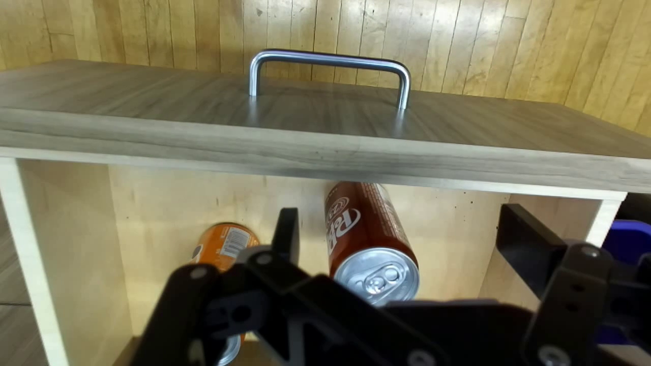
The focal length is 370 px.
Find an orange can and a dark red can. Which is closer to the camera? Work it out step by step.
Orange can: at (229, 237), depth ≈ 31.1 cm
Dark red can: at (374, 263), depth ≈ 22.5 cm
Comparison: 22.5 < 31.1
Answer: dark red can
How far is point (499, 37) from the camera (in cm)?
97.7
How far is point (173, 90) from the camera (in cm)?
23.1
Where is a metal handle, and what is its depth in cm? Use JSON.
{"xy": [270, 55], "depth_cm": 23.7}
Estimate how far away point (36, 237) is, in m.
0.24
